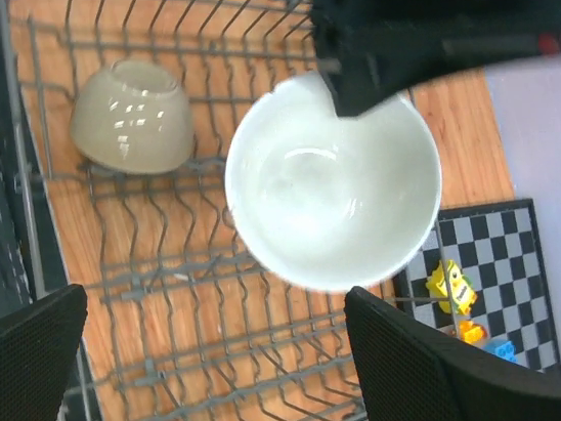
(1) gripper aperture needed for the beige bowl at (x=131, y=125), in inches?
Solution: 4.1 in
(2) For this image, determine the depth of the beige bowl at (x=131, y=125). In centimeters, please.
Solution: 36.7 cm
